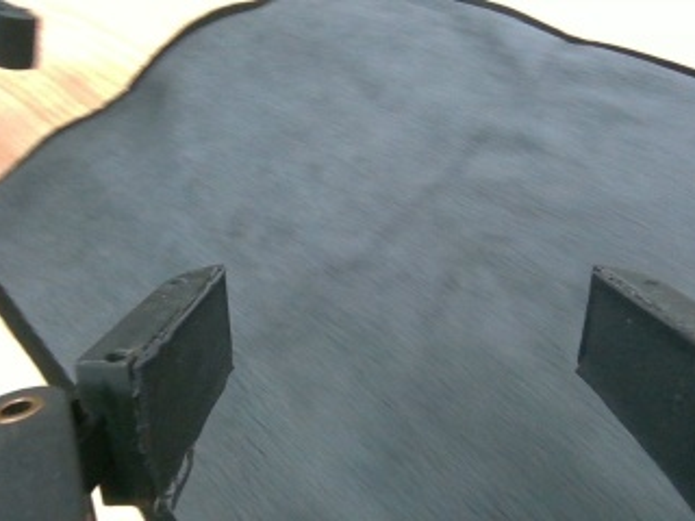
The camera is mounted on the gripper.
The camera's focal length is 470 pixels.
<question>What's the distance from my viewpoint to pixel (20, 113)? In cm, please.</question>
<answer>Around 29.3 cm</answer>
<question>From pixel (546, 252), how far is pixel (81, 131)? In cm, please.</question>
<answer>Around 25.7 cm</answer>
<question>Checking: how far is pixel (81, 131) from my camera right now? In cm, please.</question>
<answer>Around 27.3 cm</answer>
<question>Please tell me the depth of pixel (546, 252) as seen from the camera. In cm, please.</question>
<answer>Around 17.8 cm</answer>
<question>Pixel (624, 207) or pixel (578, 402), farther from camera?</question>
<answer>Pixel (624, 207)</answer>
